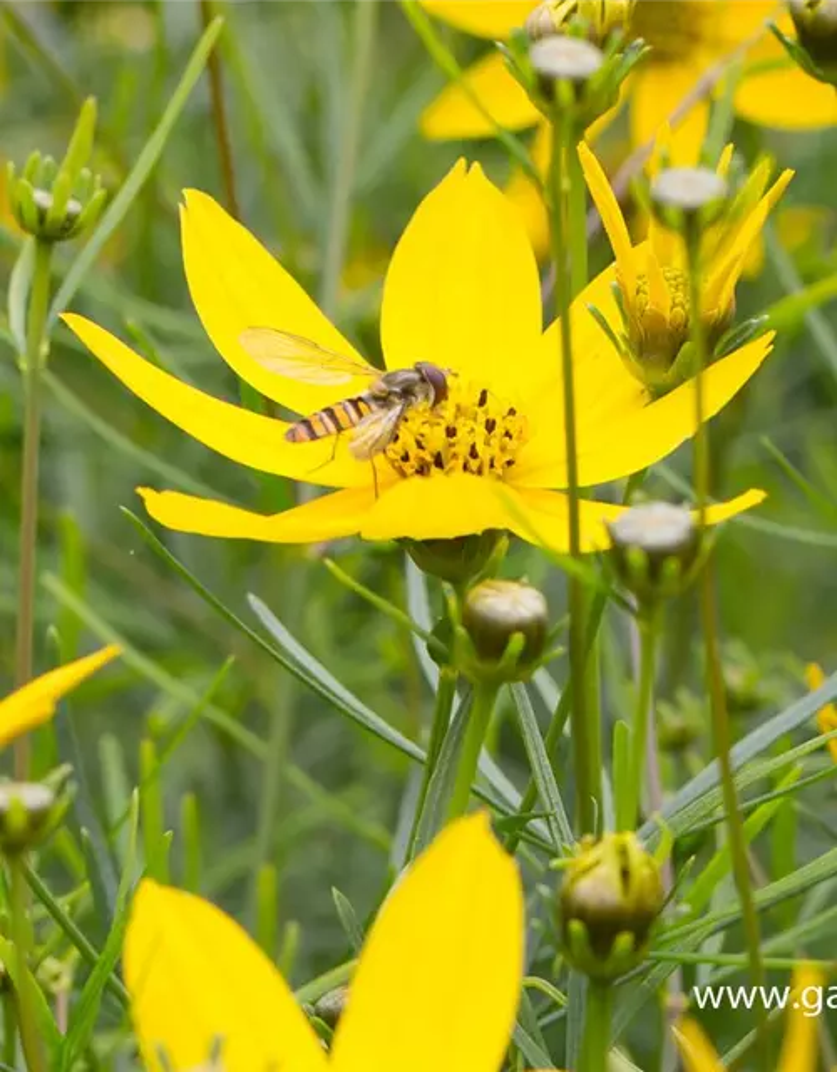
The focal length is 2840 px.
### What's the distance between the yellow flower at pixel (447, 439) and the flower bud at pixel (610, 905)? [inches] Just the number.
2.8

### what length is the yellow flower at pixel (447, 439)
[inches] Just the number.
2.1

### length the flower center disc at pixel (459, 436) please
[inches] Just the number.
0.5

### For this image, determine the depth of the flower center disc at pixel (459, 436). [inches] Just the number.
9.3

